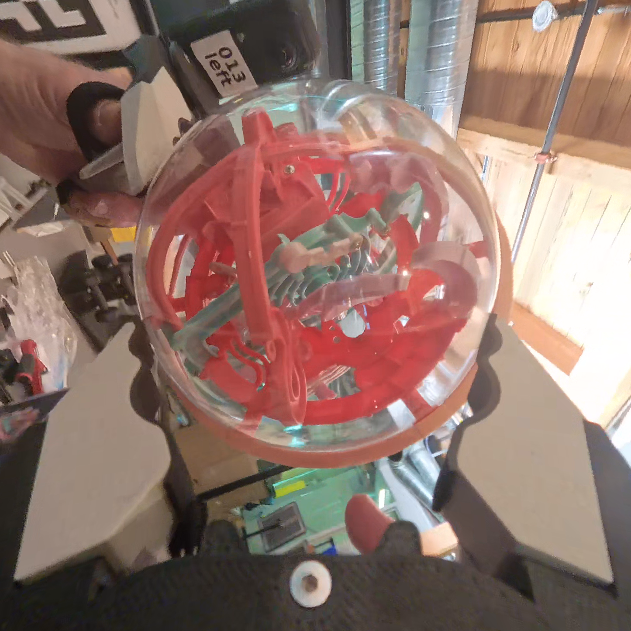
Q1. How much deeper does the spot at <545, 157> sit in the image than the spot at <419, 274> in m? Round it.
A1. 1.82m behind.

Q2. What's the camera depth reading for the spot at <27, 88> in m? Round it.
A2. 0.21m from the camera.

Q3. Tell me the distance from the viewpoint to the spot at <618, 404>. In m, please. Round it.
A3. It's roughly 1.82m from the lens.

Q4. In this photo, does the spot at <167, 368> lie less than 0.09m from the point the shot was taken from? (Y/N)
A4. N

